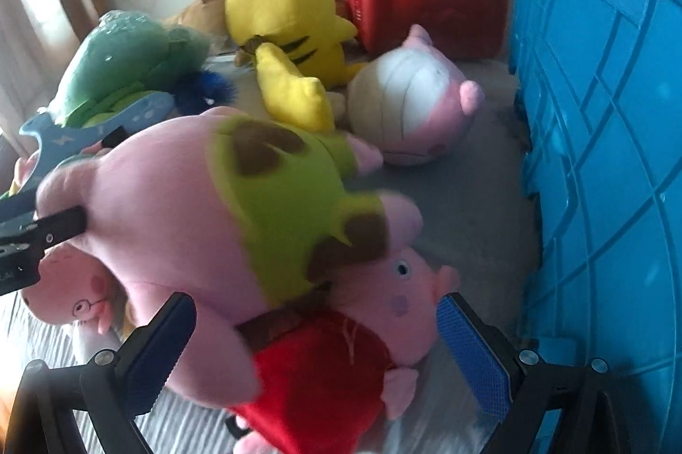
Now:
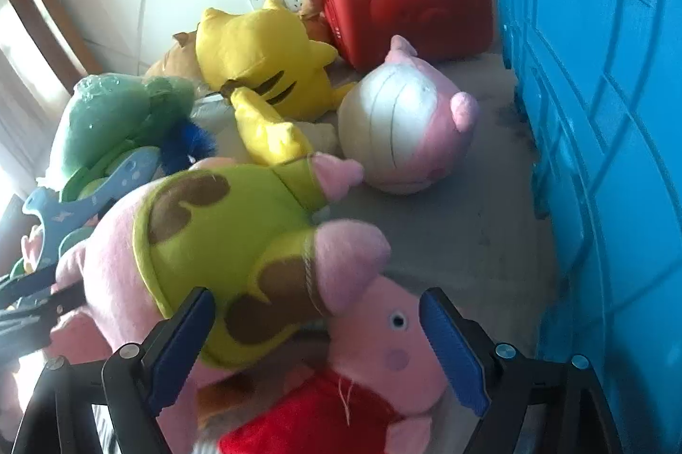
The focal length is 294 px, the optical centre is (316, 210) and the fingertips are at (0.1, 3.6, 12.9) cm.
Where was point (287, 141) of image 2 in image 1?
[310, 93]
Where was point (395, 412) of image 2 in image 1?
[391, 359]
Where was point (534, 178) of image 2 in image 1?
[525, 165]
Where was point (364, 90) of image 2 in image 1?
[380, 67]
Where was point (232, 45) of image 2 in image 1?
[265, 4]
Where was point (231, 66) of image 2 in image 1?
[260, 22]
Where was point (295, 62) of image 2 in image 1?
[320, 31]
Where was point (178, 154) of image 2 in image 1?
[193, 99]
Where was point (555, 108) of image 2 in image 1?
[552, 104]
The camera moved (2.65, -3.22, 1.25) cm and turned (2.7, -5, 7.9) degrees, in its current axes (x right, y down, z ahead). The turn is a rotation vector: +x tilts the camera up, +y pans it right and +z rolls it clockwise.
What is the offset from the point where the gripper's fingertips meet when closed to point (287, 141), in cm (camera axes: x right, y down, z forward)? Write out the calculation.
Match in image 1: (310, 93)
Lens distortion: small
With the camera's turn undone = (310, 93) rotated by (-2.7, 5, -7.9) degrees = (321, 109)
Shift in x = 321 − 287 = 34 px
Pixels from centre = 321 − 316 = 5 px
Depth = (focal length × move right − pixels from centre × move ahead) / shift = (294 × 2.65 − 5 × 1.25) / 34 = (779.1 − 6.25) / 34 = 772.85 / 34 = 22.7 cm
Right of the camera = (x − centre x) × depth / focal length = (287 − 316) × 22.7 / 294 = -2.2 cm
Down from the camera = (y − centre y) × depth / focal length = (141 − 210) × 22.7 / 294 = -5.3 cm
Offset = (right, down, depth) − fingertips = (-2.2, -5.3, 22.7) − (0.1, 3.6, 12.9) = (-2.3, -8.9, 9.8) cm
Between the fingers? no
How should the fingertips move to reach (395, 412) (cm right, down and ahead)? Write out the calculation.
Match in image 1: (391, 359)
Lens distortion: too large to triangulate
Estimated depth ≈ 15.0 cm
Right of the camera ≈ 5.0 cm
Down from the camera ≈ 13.0 cm
Offset = (right, down, depth) − fingertips = (5.0, 13.0, 15.0) − (0.1, 3.6, 12.9) = (4.9, 9.4, 2.1) cm
Between the fingers? no
